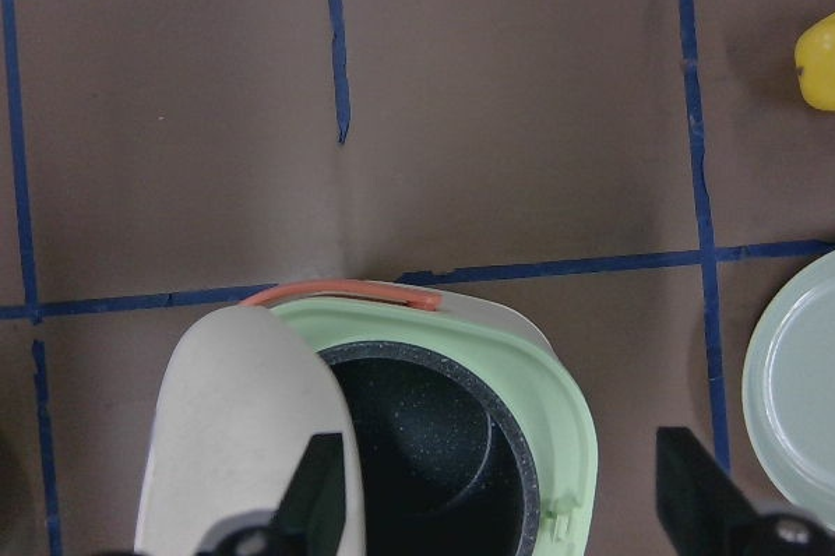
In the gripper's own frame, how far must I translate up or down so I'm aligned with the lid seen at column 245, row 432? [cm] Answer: 2.9 centimetres down.
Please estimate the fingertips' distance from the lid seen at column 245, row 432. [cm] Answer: About 12.5 centimetres.
